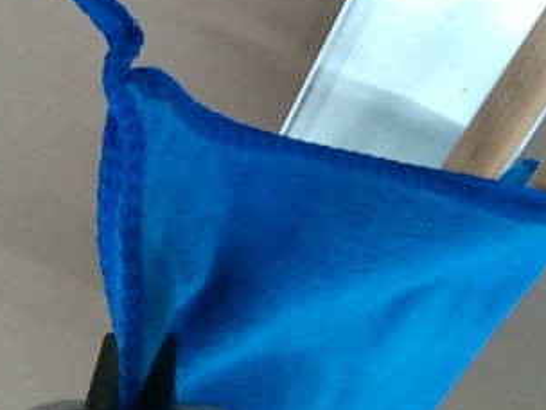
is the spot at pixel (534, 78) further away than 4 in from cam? Yes.
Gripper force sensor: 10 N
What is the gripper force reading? 10 N
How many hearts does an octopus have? Three hearts
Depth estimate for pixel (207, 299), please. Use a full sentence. Seen from the camera, pixel (207, 299) lies at a depth of 6.7 in.
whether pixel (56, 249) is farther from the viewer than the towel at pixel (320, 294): Yes.
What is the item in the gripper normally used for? Wiping and drying things
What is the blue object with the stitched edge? It is a cloth or small towel.
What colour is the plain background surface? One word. Beige
